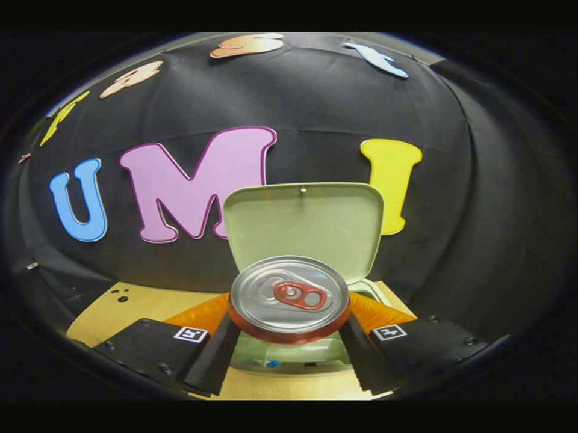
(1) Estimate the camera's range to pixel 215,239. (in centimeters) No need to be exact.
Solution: It's 41cm away.
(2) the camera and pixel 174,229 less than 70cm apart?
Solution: Yes
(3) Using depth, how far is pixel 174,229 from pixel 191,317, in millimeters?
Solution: I get 378mm.
